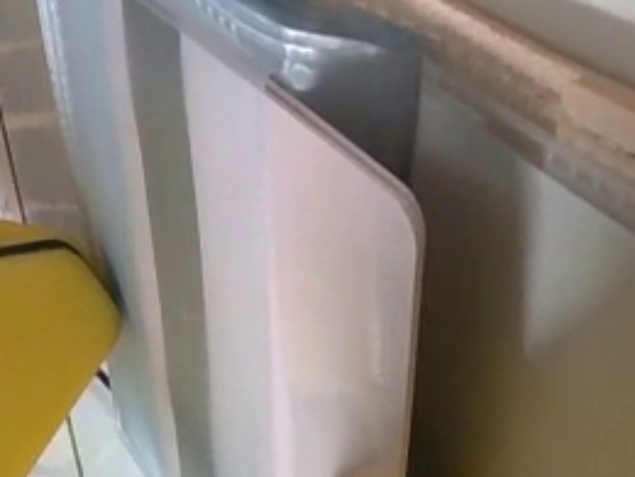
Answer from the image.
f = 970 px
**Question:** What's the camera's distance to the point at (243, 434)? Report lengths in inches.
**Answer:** Approximately 4.3 inches.

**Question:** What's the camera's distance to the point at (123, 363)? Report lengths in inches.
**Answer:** Approximately 5.9 inches.

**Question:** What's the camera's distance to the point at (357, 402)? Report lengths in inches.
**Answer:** Approximately 3.3 inches.

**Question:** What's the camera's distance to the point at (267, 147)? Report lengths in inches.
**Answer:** Approximately 3.2 inches.

